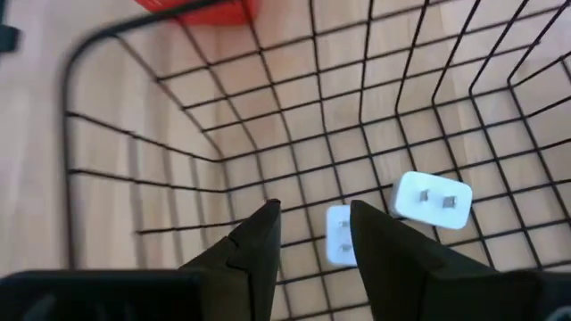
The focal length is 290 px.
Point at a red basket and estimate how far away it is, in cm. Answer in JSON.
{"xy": [225, 13], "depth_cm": 23.8}
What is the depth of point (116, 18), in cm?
27.7
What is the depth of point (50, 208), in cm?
24.6
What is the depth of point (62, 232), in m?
0.240
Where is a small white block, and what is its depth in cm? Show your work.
Location: (437, 206)
Edge pixels: (426, 222), (436, 176)
Size in pixels = √((436 - 426)² + (222 - 176)²) = 47 px
Actual size ≈ 2.7 cm
Distance from the camera = focal length · actual size / size in pixels = 290 · 2.7 / 47 = 16.7 cm
